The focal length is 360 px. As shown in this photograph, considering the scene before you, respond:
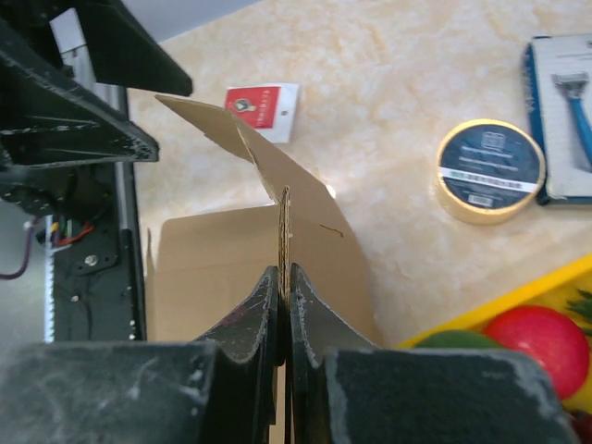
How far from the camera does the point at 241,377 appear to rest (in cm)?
4.1

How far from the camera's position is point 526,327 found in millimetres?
289

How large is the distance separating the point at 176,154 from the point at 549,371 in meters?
0.48

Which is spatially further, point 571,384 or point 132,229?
point 132,229

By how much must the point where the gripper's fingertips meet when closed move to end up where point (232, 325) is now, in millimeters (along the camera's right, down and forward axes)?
(-12, 4, -62)

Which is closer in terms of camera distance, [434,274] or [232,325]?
[232,325]

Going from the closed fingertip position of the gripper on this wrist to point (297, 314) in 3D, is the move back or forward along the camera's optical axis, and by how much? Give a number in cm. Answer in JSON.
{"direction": "back", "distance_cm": 5.5}

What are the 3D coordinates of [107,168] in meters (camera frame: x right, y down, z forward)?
(-0.270, -0.081, 0.516)

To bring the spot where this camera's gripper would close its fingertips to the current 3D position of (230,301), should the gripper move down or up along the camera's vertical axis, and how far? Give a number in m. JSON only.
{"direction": "down", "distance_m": 0.060}

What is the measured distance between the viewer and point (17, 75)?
0.18m

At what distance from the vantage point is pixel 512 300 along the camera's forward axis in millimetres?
305

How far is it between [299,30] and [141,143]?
0.40 m

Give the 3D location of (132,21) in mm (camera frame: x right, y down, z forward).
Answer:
(-114, -142, 250)

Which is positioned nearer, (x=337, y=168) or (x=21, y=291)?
(x=337, y=168)

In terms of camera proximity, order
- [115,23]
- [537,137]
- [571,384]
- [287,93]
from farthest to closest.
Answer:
[287,93], [537,137], [571,384], [115,23]

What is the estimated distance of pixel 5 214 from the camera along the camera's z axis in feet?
1.81

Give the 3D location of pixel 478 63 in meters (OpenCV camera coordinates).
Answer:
(0.226, -0.200, 0.443)

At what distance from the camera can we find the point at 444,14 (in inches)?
18.70

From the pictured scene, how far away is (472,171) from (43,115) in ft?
1.18

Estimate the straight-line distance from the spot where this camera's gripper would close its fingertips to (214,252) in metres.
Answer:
0.27

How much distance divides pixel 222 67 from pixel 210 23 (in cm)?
9.5

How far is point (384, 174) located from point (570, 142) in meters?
0.18

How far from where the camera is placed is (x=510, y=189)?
1.161 ft

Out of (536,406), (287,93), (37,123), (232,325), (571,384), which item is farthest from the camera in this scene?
(287,93)

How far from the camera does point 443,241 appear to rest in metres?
0.39

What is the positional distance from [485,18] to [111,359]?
1.875 feet

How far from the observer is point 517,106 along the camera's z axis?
1.364ft
